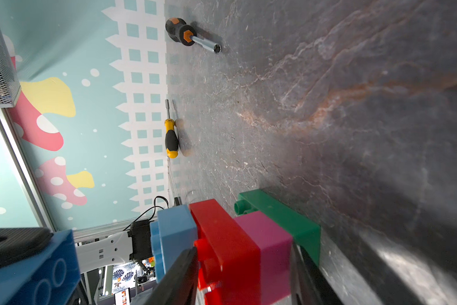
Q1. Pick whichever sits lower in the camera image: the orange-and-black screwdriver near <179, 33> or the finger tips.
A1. the finger tips

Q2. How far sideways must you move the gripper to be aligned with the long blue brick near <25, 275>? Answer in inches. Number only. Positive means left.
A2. 3.7

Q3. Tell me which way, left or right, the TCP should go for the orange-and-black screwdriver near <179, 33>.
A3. left

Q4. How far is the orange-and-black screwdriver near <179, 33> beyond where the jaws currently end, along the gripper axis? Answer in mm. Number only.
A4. 257

